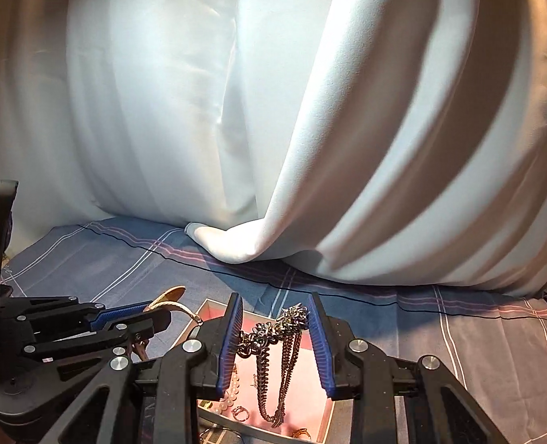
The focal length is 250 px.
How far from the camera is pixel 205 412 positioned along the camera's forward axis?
0.639 ft

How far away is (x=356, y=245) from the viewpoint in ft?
1.045

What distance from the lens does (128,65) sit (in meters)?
0.288

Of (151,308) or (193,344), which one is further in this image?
(151,308)

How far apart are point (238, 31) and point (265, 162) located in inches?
7.56

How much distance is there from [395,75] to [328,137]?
90 millimetres

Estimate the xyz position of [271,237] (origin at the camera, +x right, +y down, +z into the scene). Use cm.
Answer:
(-0.3, 1.8, 29.3)

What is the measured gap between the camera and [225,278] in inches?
17.41

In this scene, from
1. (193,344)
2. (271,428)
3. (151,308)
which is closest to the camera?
(193,344)

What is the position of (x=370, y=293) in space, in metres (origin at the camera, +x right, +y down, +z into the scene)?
(0.177, 0.129, 0.411)

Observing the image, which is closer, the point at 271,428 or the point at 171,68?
the point at 271,428

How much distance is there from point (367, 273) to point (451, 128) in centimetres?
23.5

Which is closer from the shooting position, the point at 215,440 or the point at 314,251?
the point at 215,440

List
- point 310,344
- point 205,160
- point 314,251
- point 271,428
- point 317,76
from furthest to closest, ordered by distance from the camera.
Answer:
1. point 205,160
2. point 314,251
3. point 310,344
4. point 271,428
5. point 317,76

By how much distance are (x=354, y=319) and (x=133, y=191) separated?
0.535m

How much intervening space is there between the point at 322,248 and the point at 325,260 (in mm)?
29

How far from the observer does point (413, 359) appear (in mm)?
280

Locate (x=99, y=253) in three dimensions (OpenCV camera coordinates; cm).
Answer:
(-41.4, 6.9, 47.9)

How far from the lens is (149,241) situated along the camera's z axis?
1.751 ft

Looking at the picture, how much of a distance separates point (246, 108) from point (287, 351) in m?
0.295

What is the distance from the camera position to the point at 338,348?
7.7 centimetres

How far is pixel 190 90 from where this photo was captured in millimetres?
349

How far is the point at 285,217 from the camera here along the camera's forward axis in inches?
10.61
